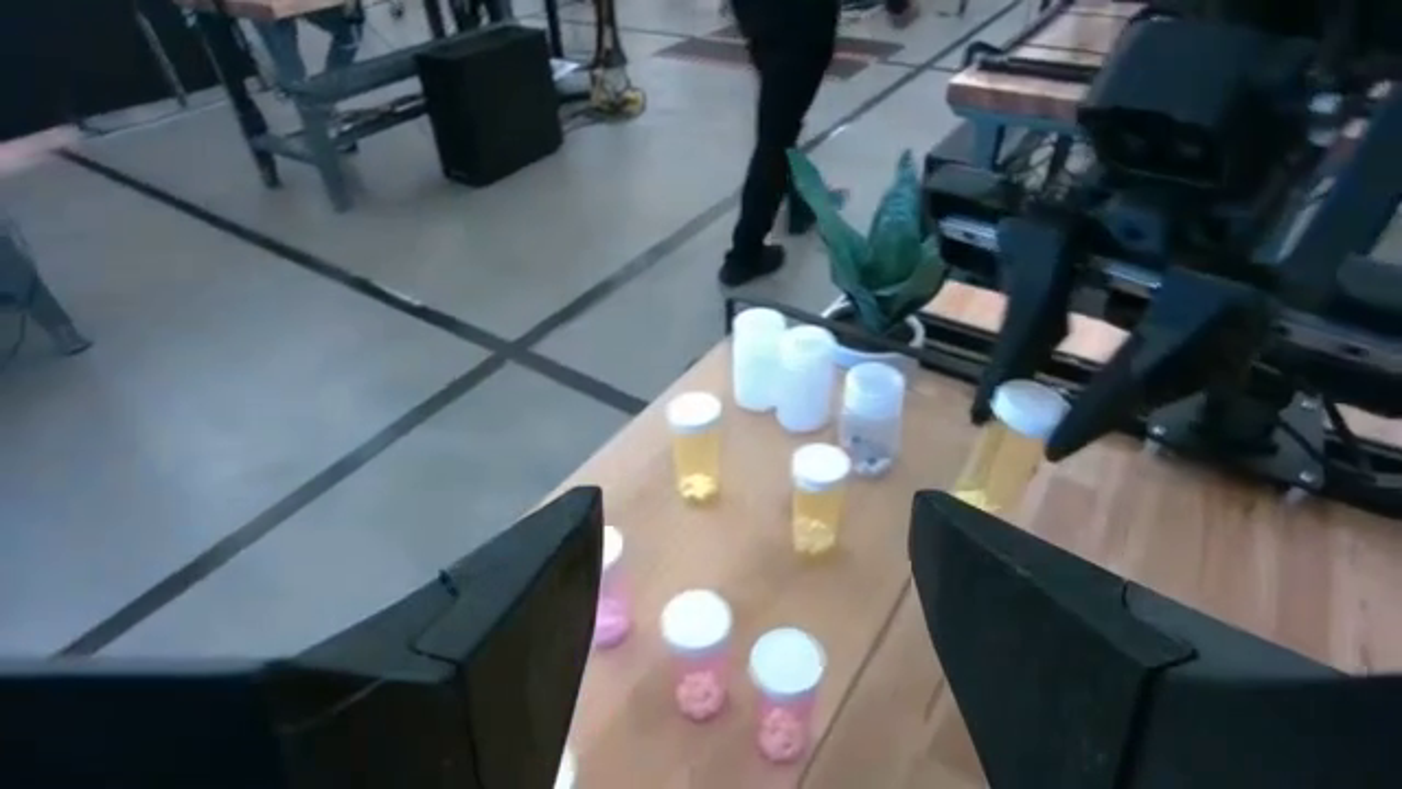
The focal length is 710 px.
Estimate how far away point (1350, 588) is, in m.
0.513
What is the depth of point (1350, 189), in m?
0.237
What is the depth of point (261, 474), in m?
1.881
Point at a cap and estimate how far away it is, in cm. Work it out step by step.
Position in the image: (693, 612)
Endpoints: (662, 620), (730, 620)
Span in pixels = 730 - 662 = 68 px
Actual span ≈ 2.6 cm
Depth = focal length · actual span / span in pixels = 710 · 2.6 / 68 = 27.1 cm
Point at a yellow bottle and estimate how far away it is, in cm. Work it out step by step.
Position in the image: (1030, 404)
Endpoints: (982, 432), (1039, 460)
Span in pixels = √((1039 - 982)² + (460 - 432)²) = 64 px
Actual span ≈ 2.3 cm
Depth = focal length · actual span / span in pixels = 710 · 2.3 / 64 = 25.5 cm
